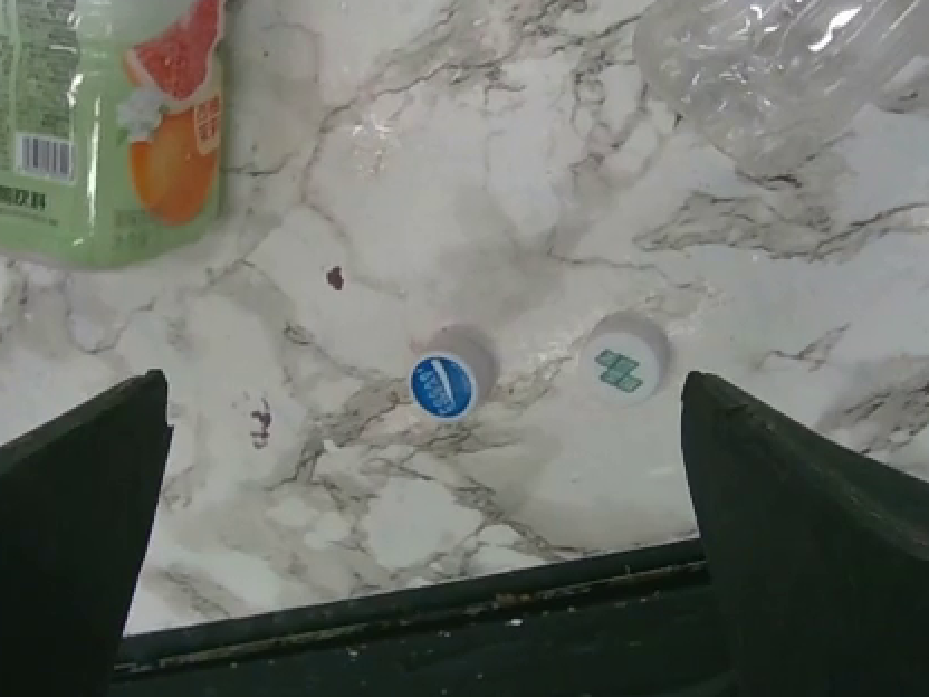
Checking alignment with the white cap at (624,356): does the arm go left or right? -> right
Is the white cap at (624,356) still farther away than 7 centimetres along the line the tool tip is pointing? -> yes
